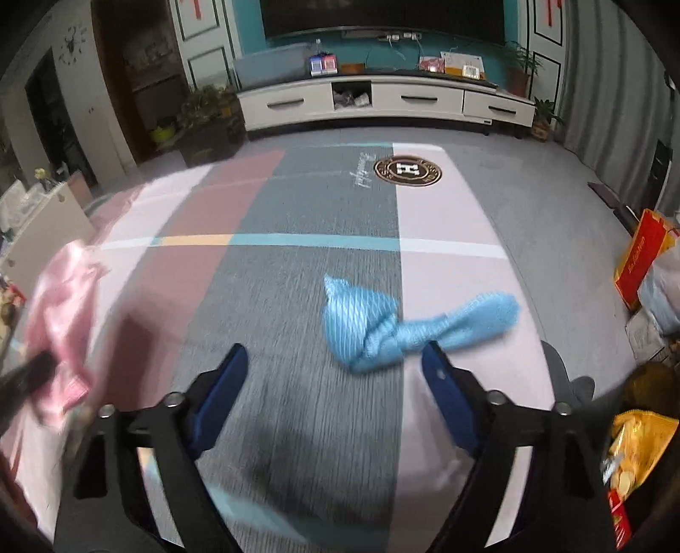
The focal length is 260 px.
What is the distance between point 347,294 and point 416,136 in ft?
5.187

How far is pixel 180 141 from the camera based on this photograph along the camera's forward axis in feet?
4.293

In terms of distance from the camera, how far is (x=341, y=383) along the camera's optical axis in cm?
14.3

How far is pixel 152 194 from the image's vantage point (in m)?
0.343

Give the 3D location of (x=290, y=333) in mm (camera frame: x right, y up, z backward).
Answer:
(-30, -37, -167)

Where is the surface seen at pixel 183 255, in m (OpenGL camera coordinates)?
(-0.155, 0.021, -0.231)

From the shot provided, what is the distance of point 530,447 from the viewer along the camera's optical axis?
0.097 metres

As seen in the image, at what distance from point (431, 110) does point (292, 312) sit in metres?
1.718

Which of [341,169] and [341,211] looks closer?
[341,211]

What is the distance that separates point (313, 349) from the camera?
15.9 cm

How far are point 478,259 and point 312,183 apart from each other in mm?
195

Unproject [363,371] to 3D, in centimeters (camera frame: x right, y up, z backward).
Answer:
(1.5, -5.6, -14.7)

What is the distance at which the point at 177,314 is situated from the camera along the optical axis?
7.25 inches

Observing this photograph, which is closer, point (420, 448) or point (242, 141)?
point (420, 448)

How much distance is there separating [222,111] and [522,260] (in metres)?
1.955

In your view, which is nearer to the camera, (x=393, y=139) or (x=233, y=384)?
(x=233, y=384)

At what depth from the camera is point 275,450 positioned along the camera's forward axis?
120mm

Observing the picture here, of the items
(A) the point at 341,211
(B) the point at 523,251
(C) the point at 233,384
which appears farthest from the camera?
(B) the point at 523,251

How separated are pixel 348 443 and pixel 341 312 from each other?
7.3cm

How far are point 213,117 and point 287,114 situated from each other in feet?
1.903

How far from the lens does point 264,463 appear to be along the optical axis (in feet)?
0.374

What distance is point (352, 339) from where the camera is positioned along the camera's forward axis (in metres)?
0.127

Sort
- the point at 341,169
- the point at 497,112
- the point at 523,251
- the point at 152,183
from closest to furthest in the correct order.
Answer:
the point at 341,169, the point at 152,183, the point at 523,251, the point at 497,112
